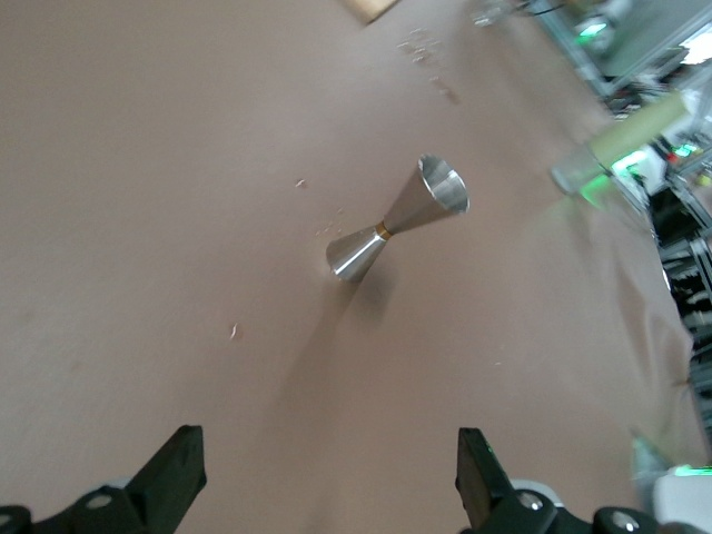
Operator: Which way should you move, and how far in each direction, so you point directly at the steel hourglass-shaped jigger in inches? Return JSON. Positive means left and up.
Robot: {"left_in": -1.5, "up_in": 3.5}
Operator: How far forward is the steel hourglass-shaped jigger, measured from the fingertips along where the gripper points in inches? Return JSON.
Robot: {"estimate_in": 6.2}
